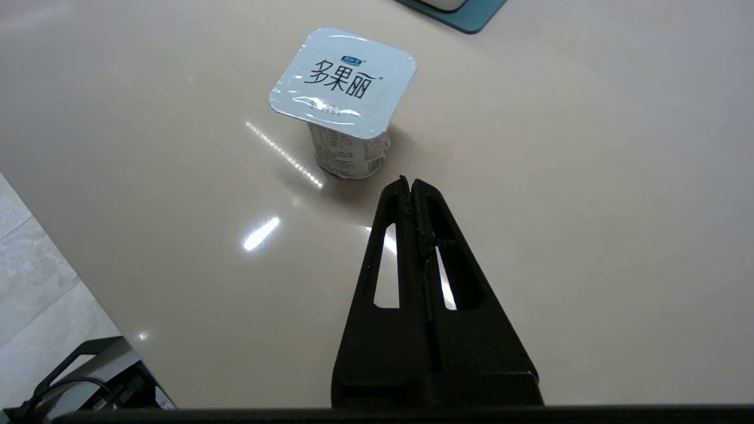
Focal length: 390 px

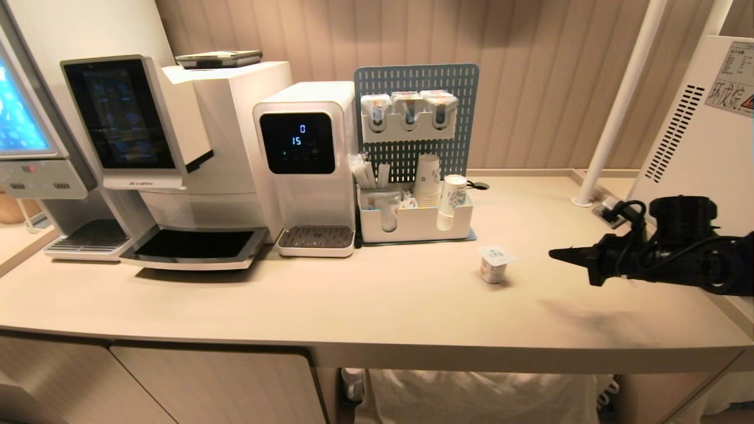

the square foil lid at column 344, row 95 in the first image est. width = 0.064m
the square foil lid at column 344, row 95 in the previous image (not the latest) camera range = 0.208m
